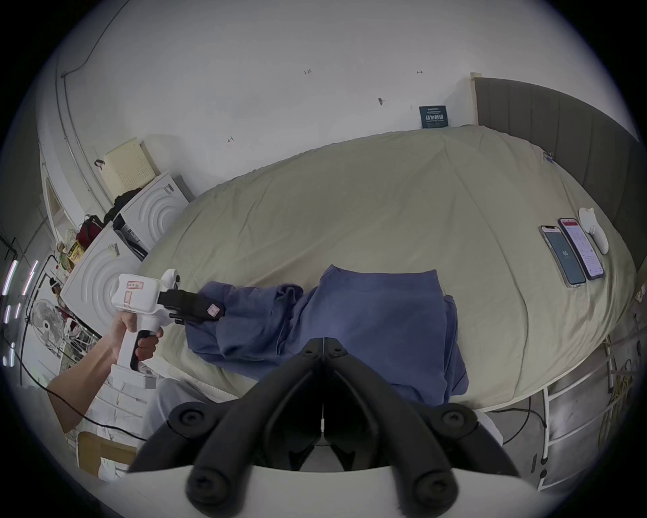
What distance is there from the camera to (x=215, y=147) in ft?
3.55

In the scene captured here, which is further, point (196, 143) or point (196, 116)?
point (196, 143)

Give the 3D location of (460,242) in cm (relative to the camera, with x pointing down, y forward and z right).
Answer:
(-2.8, 26.8, 23.1)

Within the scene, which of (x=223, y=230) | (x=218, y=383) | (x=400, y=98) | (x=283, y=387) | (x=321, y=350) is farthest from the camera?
(x=400, y=98)

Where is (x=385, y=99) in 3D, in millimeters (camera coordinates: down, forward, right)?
(-898, 796, 349)

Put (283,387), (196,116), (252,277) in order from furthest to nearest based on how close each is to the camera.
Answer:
1. (196,116)
2. (252,277)
3. (283,387)

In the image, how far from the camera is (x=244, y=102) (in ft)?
2.80

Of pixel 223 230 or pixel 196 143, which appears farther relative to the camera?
pixel 196 143

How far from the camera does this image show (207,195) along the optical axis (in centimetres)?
111.8

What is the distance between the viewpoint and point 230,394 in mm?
230

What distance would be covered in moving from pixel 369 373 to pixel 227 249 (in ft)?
1.65

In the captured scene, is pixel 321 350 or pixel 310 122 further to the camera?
pixel 310 122

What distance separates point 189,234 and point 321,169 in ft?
2.03

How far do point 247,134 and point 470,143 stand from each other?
4.073 ft

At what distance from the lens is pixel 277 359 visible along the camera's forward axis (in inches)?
9.19

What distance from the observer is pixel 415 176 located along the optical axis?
1.434 feet

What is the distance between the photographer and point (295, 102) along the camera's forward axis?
86.2cm

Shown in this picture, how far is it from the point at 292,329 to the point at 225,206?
0.70 meters

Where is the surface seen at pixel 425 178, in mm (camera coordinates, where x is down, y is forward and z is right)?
(-208, 418, 260)

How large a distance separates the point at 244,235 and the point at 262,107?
95.6 centimetres

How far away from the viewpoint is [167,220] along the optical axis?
1089 mm

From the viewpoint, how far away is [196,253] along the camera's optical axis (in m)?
0.54

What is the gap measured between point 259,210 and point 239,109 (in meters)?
0.92
